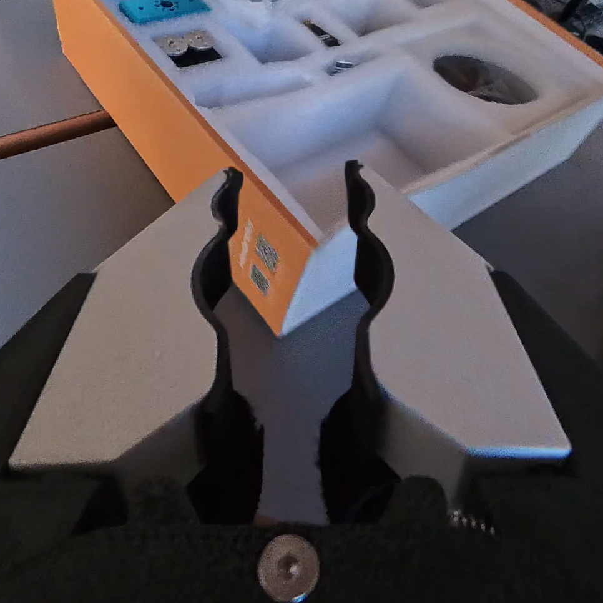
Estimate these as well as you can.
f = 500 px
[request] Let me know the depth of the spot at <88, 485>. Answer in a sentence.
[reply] The z-distance from the camera to the spot at <88, 485> is 6.5 cm.
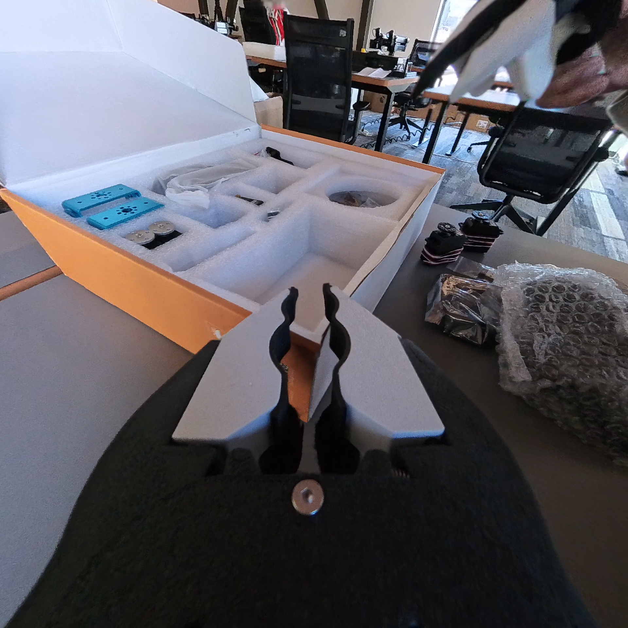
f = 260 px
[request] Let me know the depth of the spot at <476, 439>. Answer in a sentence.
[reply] The z-distance from the camera to the spot at <476, 439> is 6.4 cm.
